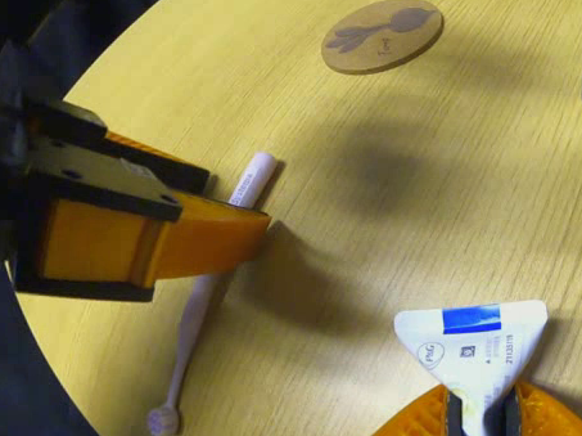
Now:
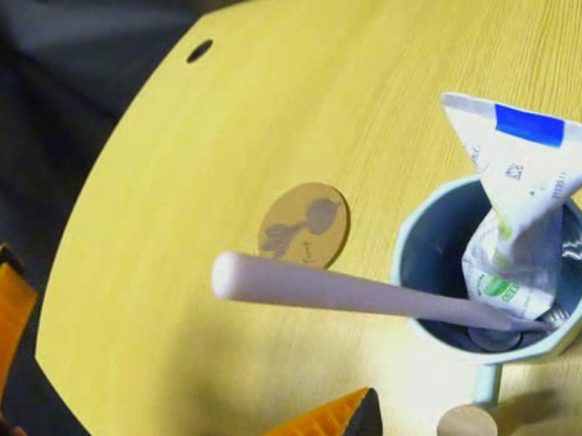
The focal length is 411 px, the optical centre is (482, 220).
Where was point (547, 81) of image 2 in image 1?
out of view
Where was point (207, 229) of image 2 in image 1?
[253, 50]
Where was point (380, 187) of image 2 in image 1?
[479, 11]
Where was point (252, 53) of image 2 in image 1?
out of view
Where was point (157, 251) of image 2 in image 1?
[181, 78]
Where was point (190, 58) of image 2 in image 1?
out of view
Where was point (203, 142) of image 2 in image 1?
out of view
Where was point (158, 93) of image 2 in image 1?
out of view
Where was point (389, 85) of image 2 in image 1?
out of view
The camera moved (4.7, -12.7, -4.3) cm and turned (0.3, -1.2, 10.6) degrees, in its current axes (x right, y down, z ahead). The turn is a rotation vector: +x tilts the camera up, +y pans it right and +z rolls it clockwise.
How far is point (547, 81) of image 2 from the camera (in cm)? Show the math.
Same point in image 1: out of view, so can't triangulate
Depth ≈ 29.5 cm
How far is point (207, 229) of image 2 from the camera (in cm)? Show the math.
Same point in image 1: (253, 50)
Lens distortion: too large to triangulate
Depth ≈ 31.6 cm
